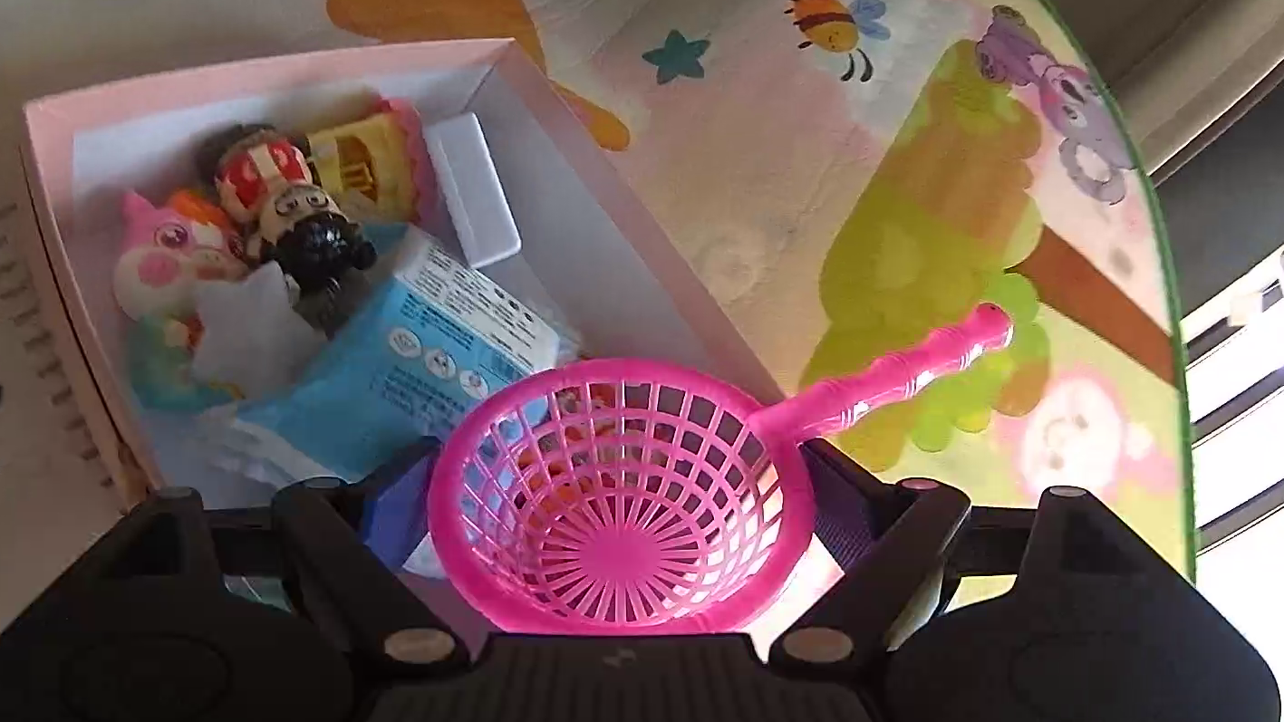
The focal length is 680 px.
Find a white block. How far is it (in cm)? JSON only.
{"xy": [478, 196], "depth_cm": 20.4}
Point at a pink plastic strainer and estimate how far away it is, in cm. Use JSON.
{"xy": [610, 490], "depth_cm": 13.6}
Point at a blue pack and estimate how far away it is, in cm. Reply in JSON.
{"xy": [429, 354], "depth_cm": 18.0}
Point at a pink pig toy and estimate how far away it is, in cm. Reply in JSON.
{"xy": [157, 255], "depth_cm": 15.9}
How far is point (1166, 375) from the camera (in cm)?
31.2
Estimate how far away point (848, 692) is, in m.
0.049
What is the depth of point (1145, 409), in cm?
30.7
